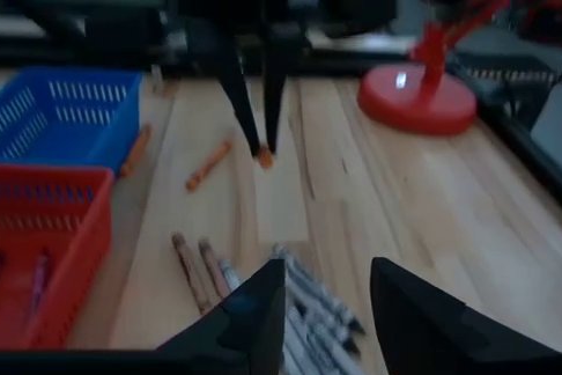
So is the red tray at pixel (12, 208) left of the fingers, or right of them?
Left.
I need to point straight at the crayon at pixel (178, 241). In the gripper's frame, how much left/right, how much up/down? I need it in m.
Left 0.10 meters, down 0.07 meters.
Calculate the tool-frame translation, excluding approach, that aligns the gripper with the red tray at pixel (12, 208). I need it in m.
Left 0.21 meters, down 0.04 meters.
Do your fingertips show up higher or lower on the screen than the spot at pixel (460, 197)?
Lower.
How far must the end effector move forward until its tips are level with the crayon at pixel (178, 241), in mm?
161 millimeters.
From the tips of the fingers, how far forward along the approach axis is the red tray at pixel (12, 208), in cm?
15 centimeters.
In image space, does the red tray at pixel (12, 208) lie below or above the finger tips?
Above.
